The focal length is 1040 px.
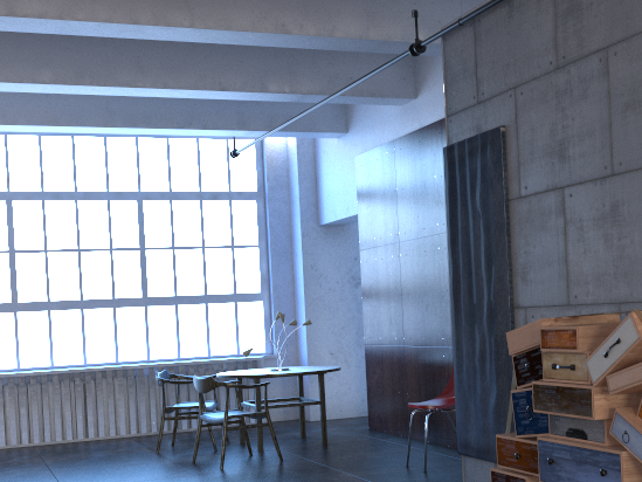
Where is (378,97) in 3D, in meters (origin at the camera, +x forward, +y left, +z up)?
(10.36, -0.57, 1.41)

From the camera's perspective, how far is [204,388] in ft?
31.5

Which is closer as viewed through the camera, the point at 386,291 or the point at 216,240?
the point at 386,291

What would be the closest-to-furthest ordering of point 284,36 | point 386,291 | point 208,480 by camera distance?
1. point 284,36
2. point 208,480
3. point 386,291

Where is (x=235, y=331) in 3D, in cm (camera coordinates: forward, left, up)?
(1344, 110, -117)

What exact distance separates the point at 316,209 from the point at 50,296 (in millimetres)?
3423

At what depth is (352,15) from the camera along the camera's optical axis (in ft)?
26.7

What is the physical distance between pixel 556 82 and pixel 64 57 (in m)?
4.92

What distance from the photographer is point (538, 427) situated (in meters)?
5.04

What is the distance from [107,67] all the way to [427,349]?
4.01 m

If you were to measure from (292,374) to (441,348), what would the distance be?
1.53 meters

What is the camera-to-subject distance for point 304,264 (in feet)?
43.6

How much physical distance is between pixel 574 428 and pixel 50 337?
9.13 metres

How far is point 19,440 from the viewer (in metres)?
12.2

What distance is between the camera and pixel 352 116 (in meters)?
12.2

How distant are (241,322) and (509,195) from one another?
731 cm

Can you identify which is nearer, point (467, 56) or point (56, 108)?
point (467, 56)

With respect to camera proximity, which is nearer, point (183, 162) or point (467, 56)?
point (467, 56)

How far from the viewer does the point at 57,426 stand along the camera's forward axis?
12301 millimetres

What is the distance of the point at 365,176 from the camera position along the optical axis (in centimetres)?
1176

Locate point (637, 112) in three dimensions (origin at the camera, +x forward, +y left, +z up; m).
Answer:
(5.37, -1.65, 0.67)

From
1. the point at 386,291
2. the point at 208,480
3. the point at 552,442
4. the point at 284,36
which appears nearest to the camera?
the point at 552,442

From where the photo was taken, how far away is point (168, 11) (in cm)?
768
